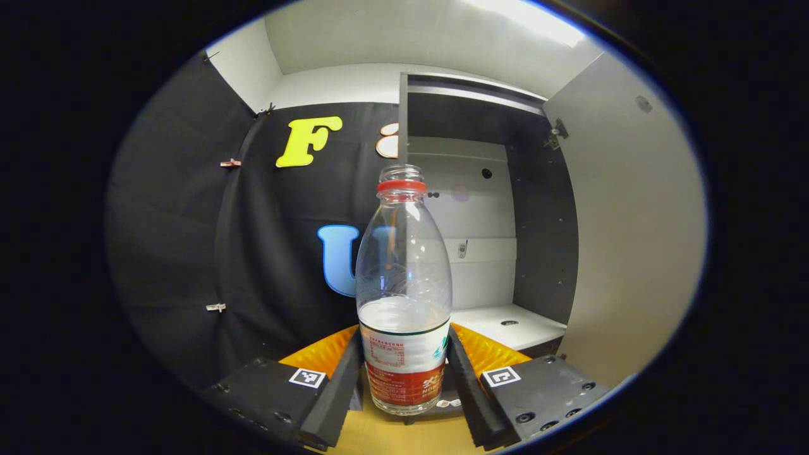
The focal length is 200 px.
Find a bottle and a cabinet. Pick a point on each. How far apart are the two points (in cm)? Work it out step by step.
Bottle: at (404, 297), depth: about 10.1 cm
Cabinet: at (480, 221), depth: about 55.6 cm
Gap across the image: about 23.5 cm
Depth gap = 55.6 - 10.1 = 45.5 cm
Straight-line distance = sqrt(gap across the image^2 + depth gap^2) = sqrt(23.5^2 + 45.5^2) = 51.2 cm
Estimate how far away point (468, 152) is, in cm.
58.4
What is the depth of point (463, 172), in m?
0.575
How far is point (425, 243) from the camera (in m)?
0.111
